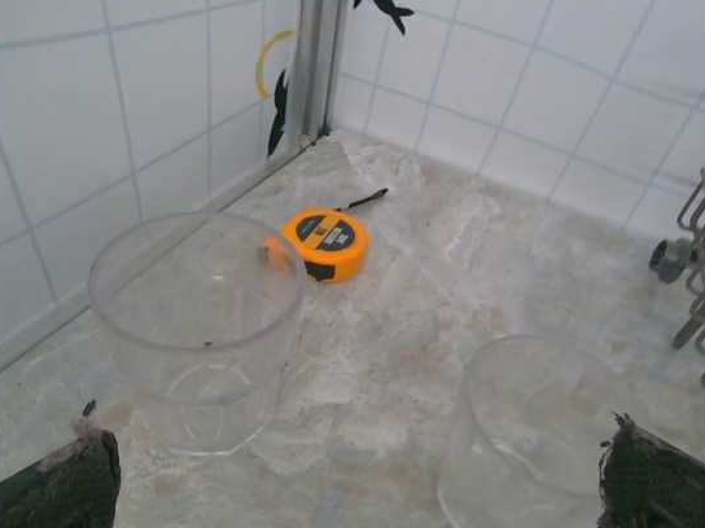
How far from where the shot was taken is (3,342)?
313 mm

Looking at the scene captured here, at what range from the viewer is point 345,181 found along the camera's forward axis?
44.6cm

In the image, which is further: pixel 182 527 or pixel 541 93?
pixel 541 93

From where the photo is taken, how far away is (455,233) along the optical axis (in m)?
0.411

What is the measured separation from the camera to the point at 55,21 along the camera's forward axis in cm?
27.1

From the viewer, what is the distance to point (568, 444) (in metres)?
0.270

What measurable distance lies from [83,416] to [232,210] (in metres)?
0.194

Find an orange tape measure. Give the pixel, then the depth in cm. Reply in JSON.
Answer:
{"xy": [328, 243], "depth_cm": 34.3}

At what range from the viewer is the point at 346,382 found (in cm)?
28.2

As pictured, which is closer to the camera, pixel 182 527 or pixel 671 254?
pixel 182 527

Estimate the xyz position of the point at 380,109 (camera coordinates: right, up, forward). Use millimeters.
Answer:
(29, 161, 536)

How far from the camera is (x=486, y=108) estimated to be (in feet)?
1.601

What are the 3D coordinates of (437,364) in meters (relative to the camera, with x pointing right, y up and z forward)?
(0.051, -0.060, 0.302)

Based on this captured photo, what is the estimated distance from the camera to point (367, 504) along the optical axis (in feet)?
0.756

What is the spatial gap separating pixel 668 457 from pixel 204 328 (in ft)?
0.787

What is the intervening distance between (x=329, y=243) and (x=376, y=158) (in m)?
0.173

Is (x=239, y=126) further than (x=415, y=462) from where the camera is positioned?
Yes

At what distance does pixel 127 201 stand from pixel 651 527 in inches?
14.52
